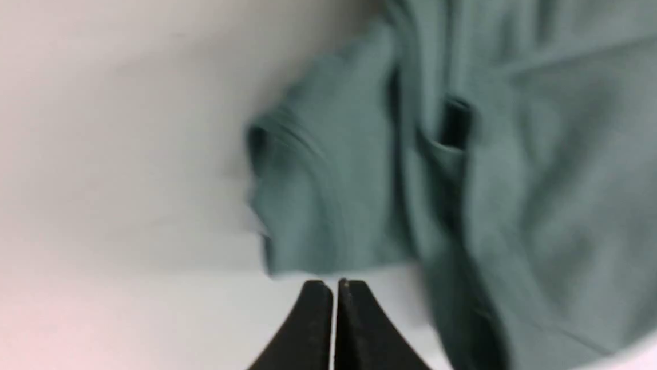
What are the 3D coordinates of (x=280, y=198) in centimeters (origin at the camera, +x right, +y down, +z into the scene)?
(-1.4, 0.4, 15.3)

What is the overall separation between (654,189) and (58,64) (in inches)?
9.02

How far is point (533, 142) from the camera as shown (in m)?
0.20

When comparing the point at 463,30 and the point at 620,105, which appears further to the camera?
the point at 620,105

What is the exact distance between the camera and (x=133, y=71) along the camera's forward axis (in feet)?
0.59

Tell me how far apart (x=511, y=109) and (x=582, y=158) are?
3.7 centimetres

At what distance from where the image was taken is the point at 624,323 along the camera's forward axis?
0.683 feet

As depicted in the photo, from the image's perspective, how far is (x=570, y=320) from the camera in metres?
0.20

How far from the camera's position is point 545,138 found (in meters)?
0.20

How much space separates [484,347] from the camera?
0.21m

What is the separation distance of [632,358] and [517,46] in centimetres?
20.7

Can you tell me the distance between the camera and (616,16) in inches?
7.80

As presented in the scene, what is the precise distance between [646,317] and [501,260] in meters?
0.07

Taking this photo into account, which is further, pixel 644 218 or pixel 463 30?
pixel 644 218

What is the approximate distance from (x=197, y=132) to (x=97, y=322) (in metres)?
0.09

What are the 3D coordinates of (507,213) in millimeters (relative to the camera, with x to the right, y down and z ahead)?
(69, 11, 202)

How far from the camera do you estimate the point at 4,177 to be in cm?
17.8

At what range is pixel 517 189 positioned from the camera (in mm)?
202

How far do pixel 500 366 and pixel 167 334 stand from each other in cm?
13.3

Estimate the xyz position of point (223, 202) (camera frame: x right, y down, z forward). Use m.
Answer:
(-0.041, 0.007, 0.201)
